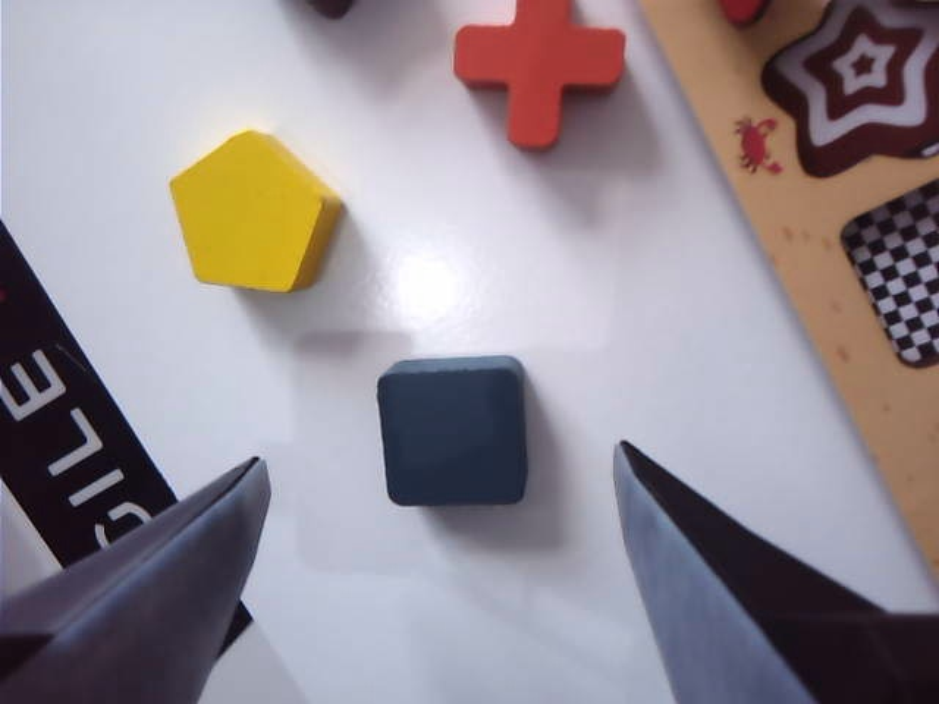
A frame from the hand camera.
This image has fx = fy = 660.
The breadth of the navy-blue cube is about 3.7 cm.
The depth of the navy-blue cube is 16.7 cm.
